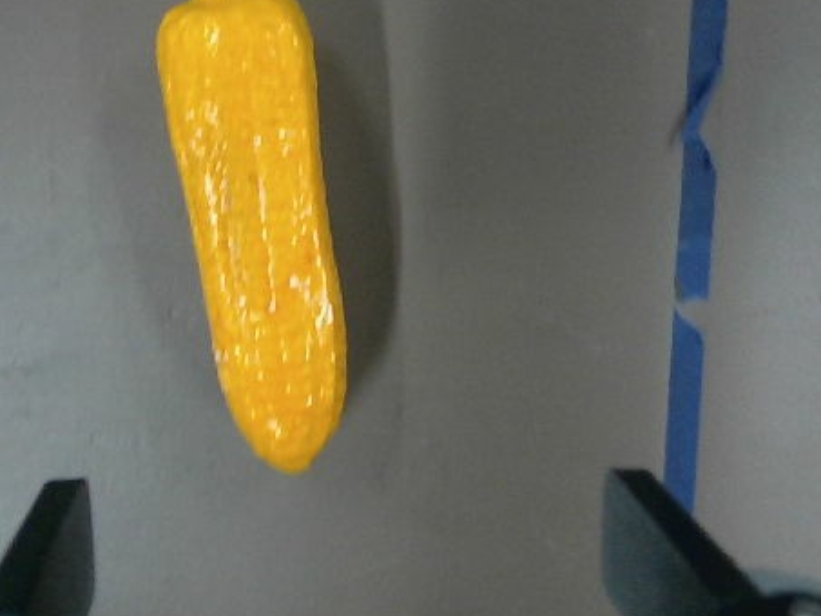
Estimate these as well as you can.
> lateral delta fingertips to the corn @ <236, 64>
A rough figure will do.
Left by 2 cm
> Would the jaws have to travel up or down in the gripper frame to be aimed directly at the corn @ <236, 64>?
Up
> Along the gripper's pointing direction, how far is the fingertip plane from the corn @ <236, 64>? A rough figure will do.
6 cm
